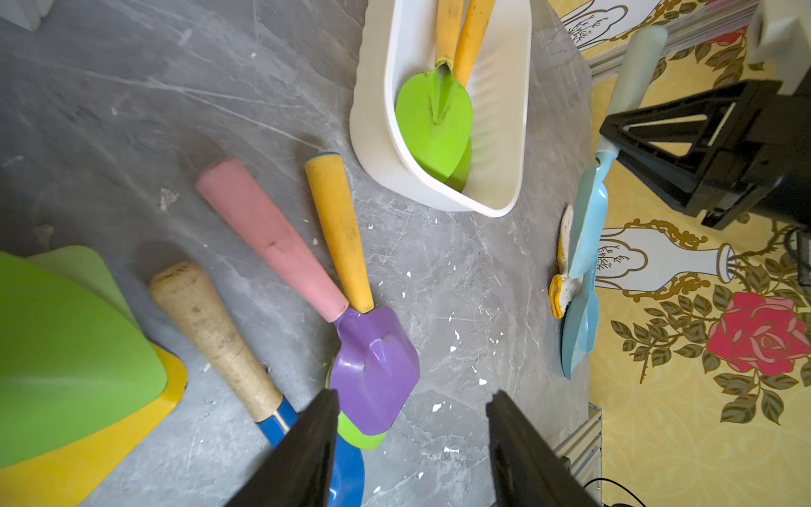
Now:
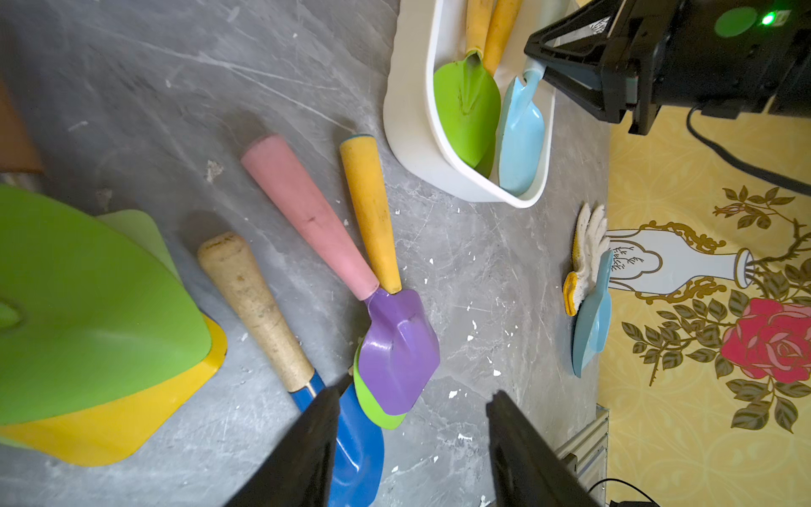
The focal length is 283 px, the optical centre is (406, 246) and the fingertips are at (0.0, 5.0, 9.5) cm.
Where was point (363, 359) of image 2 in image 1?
[334, 383]
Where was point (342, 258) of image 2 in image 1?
[307, 281]
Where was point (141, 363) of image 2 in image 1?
[88, 406]
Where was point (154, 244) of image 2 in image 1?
[100, 280]
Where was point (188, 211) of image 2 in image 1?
[139, 241]
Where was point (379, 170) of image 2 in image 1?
[346, 188]
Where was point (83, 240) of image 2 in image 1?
[13, 284]
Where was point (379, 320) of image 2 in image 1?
[349, 341]
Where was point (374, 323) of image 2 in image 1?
[344, 345]
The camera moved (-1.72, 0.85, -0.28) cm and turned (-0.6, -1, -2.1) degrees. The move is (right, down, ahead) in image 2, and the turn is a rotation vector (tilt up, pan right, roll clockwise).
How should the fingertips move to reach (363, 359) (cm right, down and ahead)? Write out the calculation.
Same point in image 1: (334, 383)
Lens distortion: small
With the camera's turn undone = (334, 383) rotated by (0.6, 1, 2.1) degrees = (335, 376)
Disparity in x = 335 - 363 = -28 px
Pixels from centre = 335 - 406 = -71 px
Depth = (focal length * move right - pixels from centre * move ahead) / disparity = (283 * (-1.72) - (-71) * (-0.28)) / (-28) = (-486.76 - 19.88) / (-28) = -506.64 / (-28) = 18.1 cm
Right of the camera: about -2.7 cm
Down from the camera: about 6.8 cm
From the fingertips = (right, down, depth) - fingertips = (-2.7, 6.8, 18.1) - (0.0, 5.0, 9.5) = (-2.7, 1.8, 8.6) cm
Between the fingers? no
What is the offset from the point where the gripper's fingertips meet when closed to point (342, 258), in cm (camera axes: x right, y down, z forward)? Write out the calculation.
Same point in image 1: (307, 281)
Lens distortion: small
With the camera's turn undone = (307, 281) rotated by (0.6, 1, 2.1) degrees = (311, 274)
Disparity in x = 311 - 342 = -31 px
Pixels from centre = 311 - 406 = -95 px
Depth = (focal length * move right - pixels from centre * move ahead) / disparity = (283 * (-1.72) - (-95) * (-0.28)) / (-31) = (-486.76 - 26.6) / (-31) = -513.36 / (-31) = 16.6 cm
Right of the camera = (x - centre x) * depth / focal length = (342 - 406) * 16.6 / 283 = -3.8 cm
Down from the camera = (y - centre y) * depth / focal length = (258 - 246) * 16.6 / 283 = 0.7 cm
From the fingertips = (right, down, depth) - fingertips = (-3.8, 0.7, 16.6) - (0.0, 5.0, 9.5) = (-3.8, -4.3, 7.1) cm
Between the fingers? no
